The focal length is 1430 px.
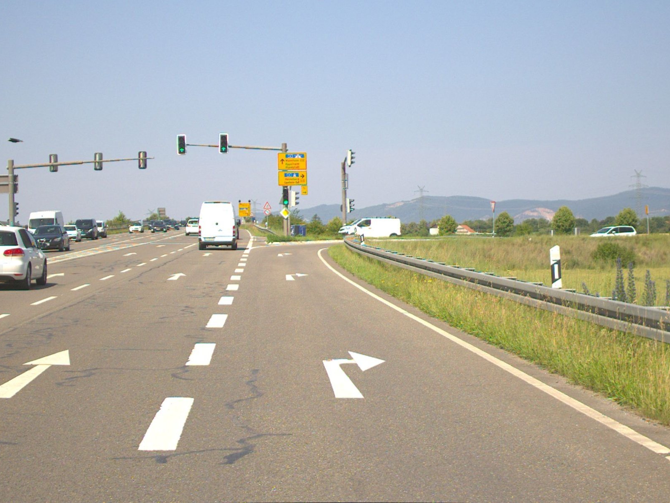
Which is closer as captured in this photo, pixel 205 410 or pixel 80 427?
pixel 80 427

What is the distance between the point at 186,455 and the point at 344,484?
1.48 meters

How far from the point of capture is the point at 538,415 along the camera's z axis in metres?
11.9

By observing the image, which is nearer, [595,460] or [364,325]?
[595,460]

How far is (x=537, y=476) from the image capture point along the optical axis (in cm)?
887

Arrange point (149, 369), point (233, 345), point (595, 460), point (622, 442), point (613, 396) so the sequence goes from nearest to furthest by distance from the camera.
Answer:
point (595, 460) → point (622, 442) → point (613, 396) → point (149, 369) → point (233, 345)

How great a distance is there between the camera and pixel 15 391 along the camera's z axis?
13267 millimetres

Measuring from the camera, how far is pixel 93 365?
51.3 feet

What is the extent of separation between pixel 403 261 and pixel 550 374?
2245 centimetres

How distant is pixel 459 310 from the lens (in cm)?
2281

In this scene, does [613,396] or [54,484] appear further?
[613,396]

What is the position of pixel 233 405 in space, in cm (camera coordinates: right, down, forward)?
(-87, 131, 1224)

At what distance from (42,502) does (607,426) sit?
16.4ft

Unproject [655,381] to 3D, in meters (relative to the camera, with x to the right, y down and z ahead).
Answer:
(2.76, 1.11, 12.31)

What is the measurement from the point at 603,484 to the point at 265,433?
2.95m

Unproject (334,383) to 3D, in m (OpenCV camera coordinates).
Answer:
(0.00, 1.28, 14.06)

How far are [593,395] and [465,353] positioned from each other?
14.2ft

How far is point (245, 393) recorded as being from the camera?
1308cm

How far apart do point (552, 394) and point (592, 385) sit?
0.57 metres

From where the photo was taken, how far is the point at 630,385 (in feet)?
41.4

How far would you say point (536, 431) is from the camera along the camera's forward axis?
11.0m

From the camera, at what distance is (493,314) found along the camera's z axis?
2009 cm

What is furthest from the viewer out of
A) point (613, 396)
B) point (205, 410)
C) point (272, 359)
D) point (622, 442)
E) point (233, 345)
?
point (233, 345)
